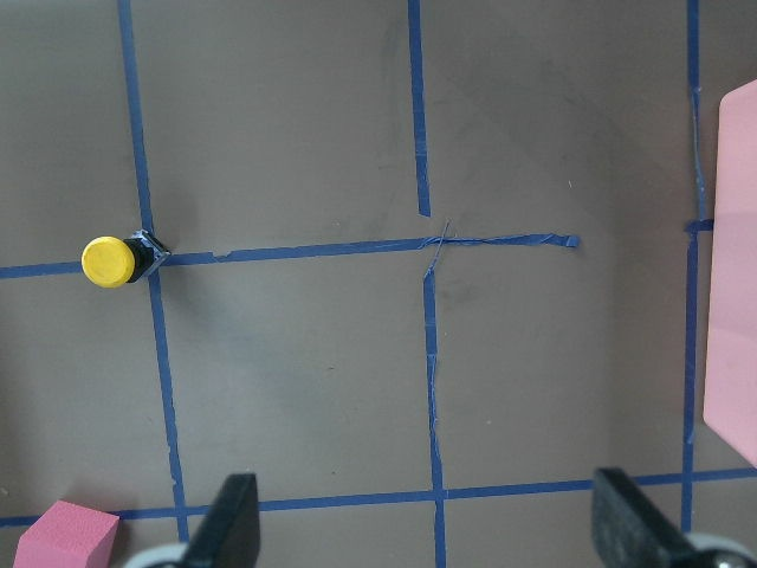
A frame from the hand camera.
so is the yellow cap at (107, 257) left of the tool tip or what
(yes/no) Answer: Yes
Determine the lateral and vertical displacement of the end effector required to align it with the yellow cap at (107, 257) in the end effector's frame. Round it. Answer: 0.22m left / 0.05m up.
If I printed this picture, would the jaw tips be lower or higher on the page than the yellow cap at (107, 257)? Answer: Lower.
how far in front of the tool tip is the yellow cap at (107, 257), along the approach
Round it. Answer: 0.25m forward.
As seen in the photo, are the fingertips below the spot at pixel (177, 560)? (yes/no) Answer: No.
